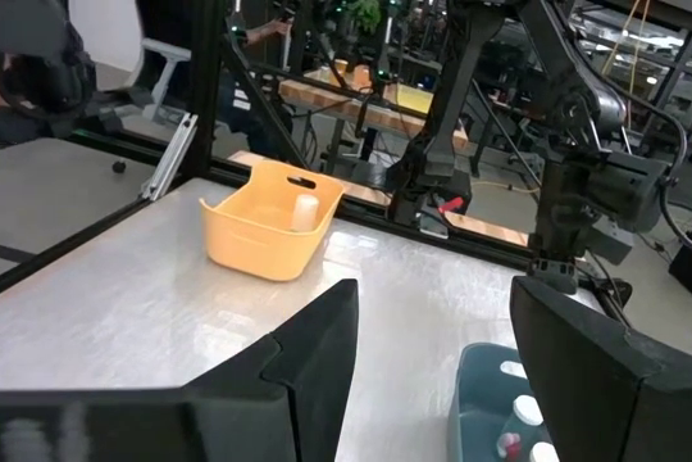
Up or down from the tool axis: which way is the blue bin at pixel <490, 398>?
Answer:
down
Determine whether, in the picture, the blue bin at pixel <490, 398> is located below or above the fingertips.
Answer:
below
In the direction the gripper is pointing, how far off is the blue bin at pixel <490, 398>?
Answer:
22.7 cm
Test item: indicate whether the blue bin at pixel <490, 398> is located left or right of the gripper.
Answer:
right
